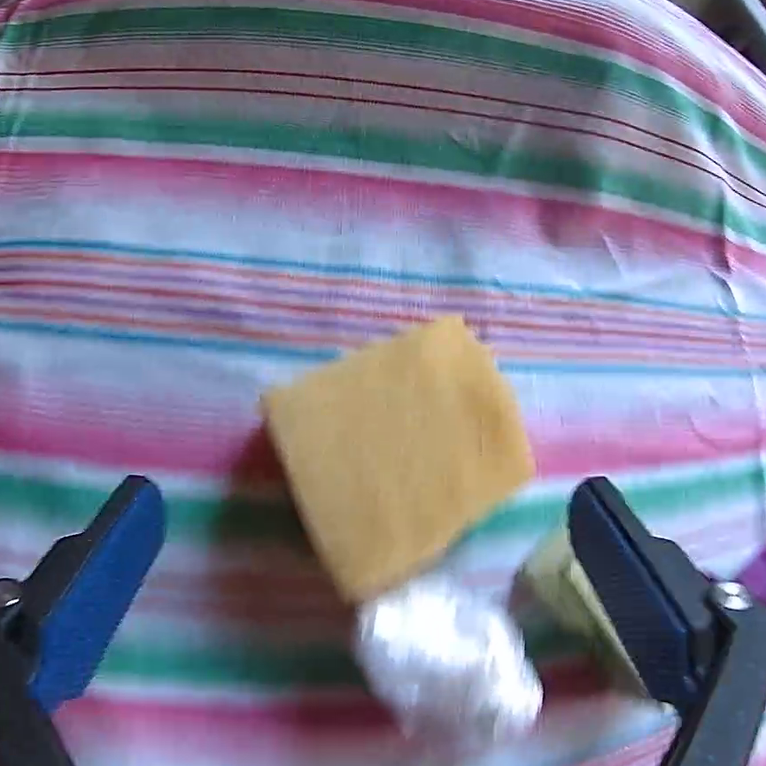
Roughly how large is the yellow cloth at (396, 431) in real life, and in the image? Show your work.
True span ≈ 5.4 cm
Opposite edges: (359, 350), (447, 544)
Span in pixels = √((447 - 359)² + (544 - 350)²) = 213 px
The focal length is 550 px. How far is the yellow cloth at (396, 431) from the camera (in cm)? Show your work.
Depth = focal length × true span / span in pixels = 550 × 5.4 / 213 = 13.9 cm
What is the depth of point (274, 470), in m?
0.152
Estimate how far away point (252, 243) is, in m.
0.176
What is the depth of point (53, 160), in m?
0.168
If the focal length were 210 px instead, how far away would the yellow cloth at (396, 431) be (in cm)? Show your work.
Depth = focal length × true span / span in pixels = 210 × 5.4 / 213 = 5.3 cm
